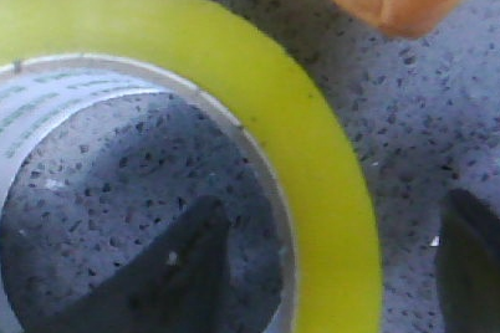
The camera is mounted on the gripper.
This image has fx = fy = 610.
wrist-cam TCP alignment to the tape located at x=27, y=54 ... Left by 0.054 m, up by 0.039 m
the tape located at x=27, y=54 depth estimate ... 0.112 m
